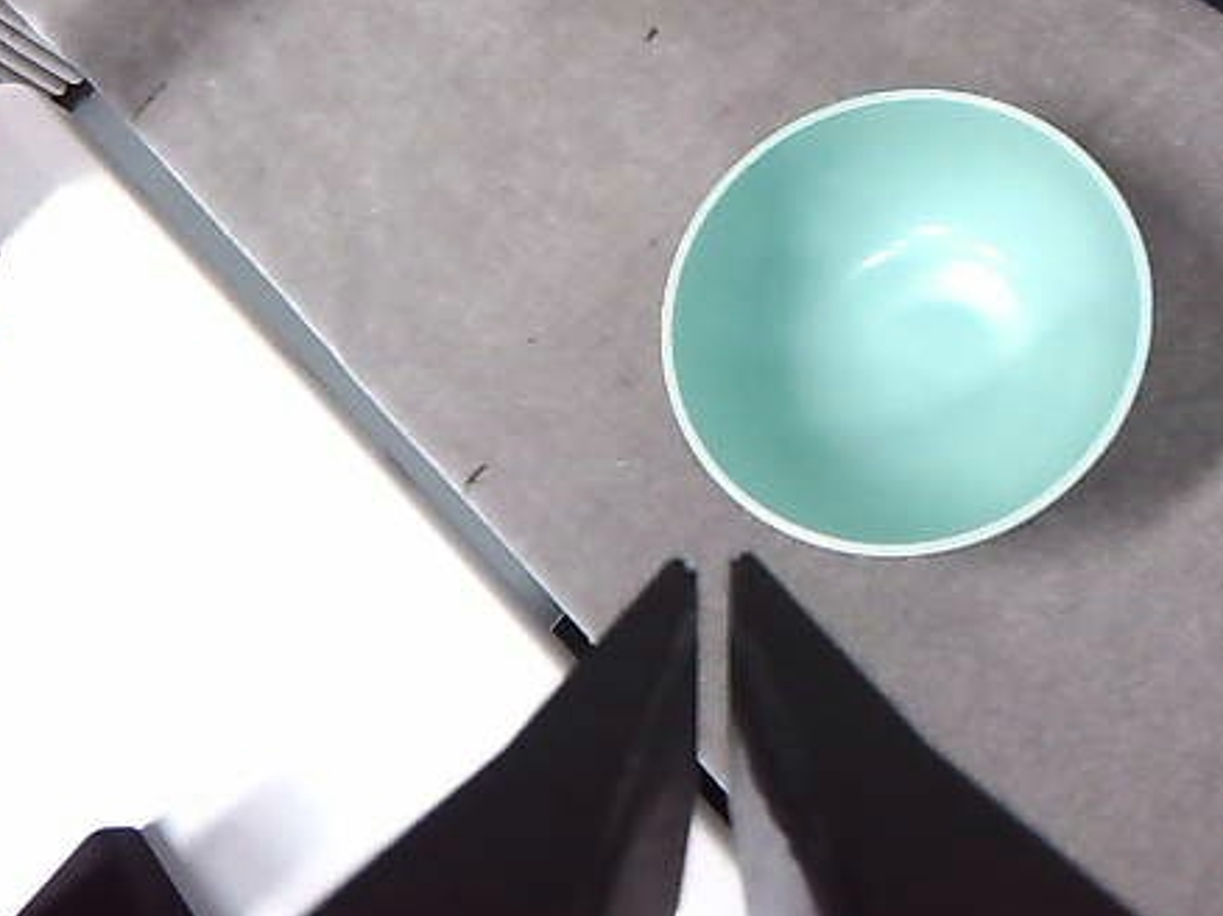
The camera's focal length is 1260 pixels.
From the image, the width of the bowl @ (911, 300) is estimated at 12.3 centimeters.
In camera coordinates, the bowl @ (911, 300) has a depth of 36.4 centimeters.
